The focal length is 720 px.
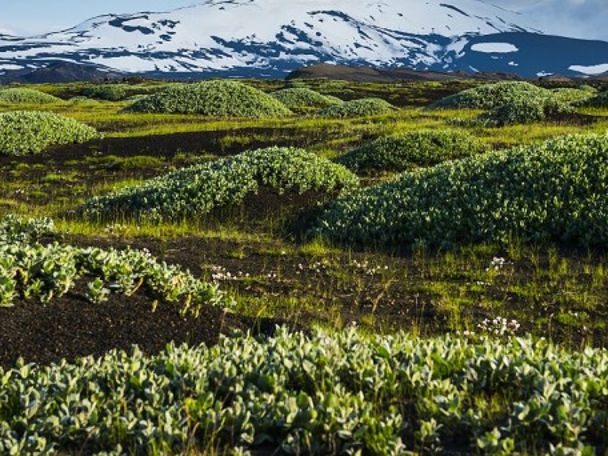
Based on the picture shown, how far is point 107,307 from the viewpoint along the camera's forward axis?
989cm

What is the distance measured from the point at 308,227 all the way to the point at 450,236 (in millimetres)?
3786

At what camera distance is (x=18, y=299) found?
9.73 metres

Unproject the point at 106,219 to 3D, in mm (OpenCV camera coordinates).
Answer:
(-5198, -233, 18708)

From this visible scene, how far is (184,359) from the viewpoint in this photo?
6.66 m

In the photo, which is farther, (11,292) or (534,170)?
(534,170)

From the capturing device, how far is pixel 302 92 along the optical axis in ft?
243

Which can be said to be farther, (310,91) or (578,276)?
(310,91)

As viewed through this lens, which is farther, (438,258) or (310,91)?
(310,91)

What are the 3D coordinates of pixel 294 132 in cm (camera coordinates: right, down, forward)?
(-53, -497, 3702)

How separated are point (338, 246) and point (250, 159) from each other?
22.1 feet

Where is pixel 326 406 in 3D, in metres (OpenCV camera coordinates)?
(0.18, 1.43, 5.85)

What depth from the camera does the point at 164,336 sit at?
9252mm

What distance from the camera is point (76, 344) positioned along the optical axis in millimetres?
8769

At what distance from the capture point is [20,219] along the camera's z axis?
15.1m

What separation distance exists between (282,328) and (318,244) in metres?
7.51

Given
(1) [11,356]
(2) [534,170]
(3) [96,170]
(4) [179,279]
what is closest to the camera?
(1) [11,356]

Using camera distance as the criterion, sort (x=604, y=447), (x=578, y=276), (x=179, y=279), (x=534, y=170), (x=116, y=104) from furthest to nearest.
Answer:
(x=116, y=104)
(x=534, y=170)
(x=578, y=276)
(x=179, y=279)
(x=604, y=447)

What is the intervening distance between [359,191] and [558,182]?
17.6 ft

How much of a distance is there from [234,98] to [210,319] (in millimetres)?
47428

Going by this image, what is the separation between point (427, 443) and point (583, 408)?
1258 mm

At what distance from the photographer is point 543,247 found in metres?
14.4

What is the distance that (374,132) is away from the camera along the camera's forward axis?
115ft
